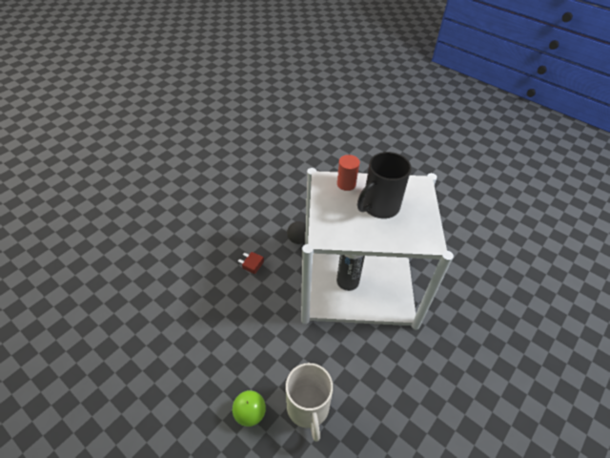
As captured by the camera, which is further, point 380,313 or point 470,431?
point 380,313

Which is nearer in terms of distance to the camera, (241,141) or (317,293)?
(317,293)

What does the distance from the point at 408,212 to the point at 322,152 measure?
556mm

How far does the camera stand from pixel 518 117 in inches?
56.54

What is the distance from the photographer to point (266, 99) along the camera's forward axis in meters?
1.477

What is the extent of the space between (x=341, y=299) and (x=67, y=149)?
0.942m

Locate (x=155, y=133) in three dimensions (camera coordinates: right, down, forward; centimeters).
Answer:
(-46.4, -29.8, 135.5)

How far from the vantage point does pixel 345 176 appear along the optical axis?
0.814 m

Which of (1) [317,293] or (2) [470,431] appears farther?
(1) [317,293]

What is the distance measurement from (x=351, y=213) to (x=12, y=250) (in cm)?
84.2

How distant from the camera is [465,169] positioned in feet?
4.178

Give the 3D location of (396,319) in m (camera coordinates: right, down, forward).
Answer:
(0.200, 0.196, 0.947)

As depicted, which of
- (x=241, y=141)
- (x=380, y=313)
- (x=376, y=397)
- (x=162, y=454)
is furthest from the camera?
(x=241, y=141)

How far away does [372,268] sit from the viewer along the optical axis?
3.379 feet

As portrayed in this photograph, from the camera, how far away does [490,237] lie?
1114 millimetres

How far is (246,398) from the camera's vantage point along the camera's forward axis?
794 mm

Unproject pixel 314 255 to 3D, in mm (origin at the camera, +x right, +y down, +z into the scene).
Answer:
(22, 63, 1052)

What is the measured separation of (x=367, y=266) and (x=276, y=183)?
36.7cm

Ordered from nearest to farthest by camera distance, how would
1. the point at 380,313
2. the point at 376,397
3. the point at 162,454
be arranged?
the point at 162,454 → the point at 376,397 → the point at 380,313

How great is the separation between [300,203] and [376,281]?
0.308m

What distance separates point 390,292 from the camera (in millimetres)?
989

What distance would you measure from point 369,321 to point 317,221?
28.7 cm

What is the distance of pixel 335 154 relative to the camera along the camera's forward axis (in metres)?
1.307
